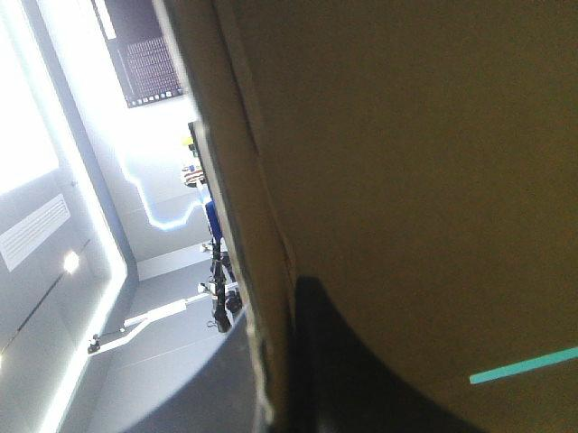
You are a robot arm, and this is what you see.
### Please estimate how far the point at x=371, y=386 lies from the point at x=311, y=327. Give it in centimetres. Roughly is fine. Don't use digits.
two centimetres

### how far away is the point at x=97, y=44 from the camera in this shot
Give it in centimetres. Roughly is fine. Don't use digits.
three hundred forty-eight centimetres

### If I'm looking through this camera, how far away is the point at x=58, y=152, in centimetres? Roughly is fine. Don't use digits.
three hundred fifty centimetres

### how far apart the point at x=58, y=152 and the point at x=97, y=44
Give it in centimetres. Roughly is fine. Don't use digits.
eighty-nine centimetres

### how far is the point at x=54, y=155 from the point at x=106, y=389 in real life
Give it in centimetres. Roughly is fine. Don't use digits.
one hundred seventy-eight centimetres

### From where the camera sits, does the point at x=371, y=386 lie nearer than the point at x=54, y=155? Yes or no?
yes

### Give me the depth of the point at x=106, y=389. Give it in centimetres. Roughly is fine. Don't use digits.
three hundred fifteen centimetres

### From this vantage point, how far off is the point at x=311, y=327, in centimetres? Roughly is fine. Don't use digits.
nine centimetres

